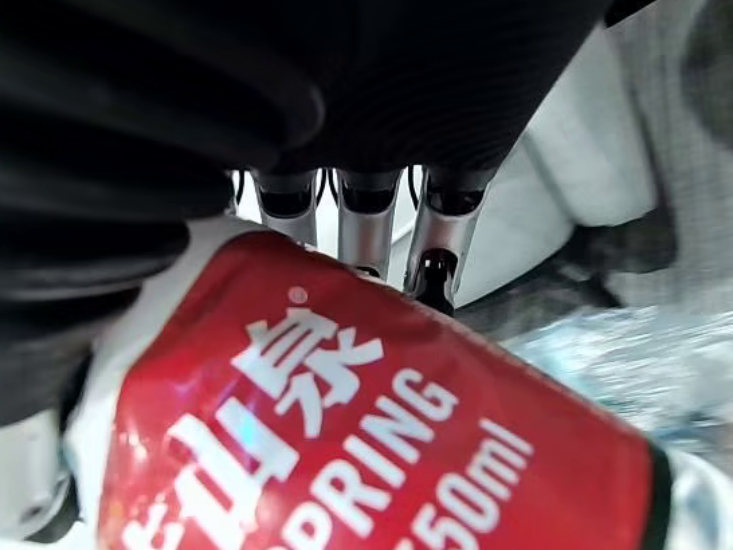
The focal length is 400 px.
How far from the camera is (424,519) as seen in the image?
5.4cm

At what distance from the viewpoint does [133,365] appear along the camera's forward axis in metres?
0.07

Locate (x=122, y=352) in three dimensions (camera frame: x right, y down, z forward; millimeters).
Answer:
(-41, 13, 65)

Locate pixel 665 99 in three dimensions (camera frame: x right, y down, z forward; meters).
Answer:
(0.417, -0.244, 0.619)

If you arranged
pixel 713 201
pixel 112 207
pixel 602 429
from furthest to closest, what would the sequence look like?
pixel 713 201 > pixel 602 429 > pixel 112 207

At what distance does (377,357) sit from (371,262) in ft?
0.28

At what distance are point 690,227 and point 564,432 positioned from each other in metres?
0.55

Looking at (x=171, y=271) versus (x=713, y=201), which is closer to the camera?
(x=171, y=271)

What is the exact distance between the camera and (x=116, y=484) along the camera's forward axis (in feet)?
0.20

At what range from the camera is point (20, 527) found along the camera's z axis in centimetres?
6.8

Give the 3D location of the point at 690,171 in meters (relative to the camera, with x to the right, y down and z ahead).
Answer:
(0.392, -0.125, 0.532)

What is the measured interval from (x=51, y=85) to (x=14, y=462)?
0.199 feet

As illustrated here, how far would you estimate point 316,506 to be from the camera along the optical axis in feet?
0.18

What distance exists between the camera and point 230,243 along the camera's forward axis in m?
0.08

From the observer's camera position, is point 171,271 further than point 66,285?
Yes

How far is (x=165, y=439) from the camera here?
0.06 meters

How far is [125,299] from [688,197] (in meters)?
0.62

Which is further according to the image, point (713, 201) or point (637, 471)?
point (713, 201)

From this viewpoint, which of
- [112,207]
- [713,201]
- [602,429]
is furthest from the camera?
[713,201]

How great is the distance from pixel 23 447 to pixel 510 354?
0.09 metres

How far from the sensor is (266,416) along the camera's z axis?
6.0 centimetres

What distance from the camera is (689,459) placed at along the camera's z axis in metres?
0.07
